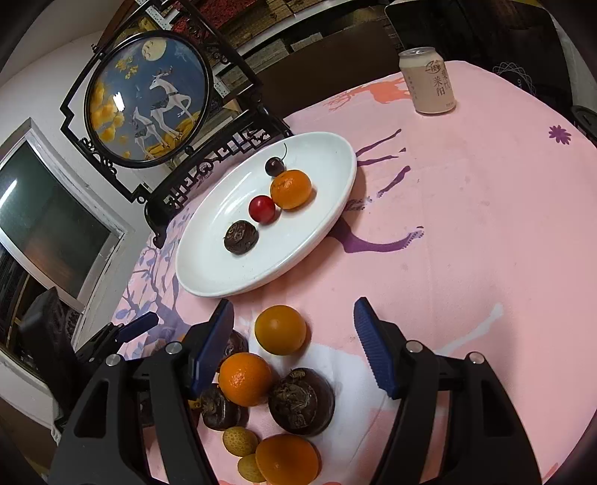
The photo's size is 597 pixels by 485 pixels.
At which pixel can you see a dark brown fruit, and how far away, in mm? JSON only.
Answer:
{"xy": [241, 237], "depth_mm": 237}

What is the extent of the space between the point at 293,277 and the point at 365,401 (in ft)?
0.391

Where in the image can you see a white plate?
(299, 239)

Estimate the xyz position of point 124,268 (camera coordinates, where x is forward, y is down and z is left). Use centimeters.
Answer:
(106.1, 14.2, 99.6)

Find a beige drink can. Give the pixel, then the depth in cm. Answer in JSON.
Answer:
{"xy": [427, 80], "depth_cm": 19.2}

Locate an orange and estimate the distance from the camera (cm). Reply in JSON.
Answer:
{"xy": [281, 329], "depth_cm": 14.0}

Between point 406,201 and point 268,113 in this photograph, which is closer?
point 406,201

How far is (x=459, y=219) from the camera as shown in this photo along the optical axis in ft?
0.458

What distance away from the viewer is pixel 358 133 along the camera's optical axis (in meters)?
0.291

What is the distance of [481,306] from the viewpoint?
0.327 ft

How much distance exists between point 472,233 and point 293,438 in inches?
6.95

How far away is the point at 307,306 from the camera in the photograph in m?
0.174

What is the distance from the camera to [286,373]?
14.6cm

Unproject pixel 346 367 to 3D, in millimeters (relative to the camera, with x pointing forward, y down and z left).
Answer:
(128, 79, -32)

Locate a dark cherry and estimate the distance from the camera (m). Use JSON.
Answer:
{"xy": [275, 166], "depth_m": 0.302}

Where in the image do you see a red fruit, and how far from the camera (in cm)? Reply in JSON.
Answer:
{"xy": [262, 209], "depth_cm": 24.7}

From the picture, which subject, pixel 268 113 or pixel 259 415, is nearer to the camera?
pixel 259 415

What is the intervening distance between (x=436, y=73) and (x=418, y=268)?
9.57 inches

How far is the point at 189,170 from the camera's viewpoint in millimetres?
445

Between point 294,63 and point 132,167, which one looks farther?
point 294,63

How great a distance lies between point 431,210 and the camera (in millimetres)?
159

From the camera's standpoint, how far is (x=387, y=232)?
0.567ft

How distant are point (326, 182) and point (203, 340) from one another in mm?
209
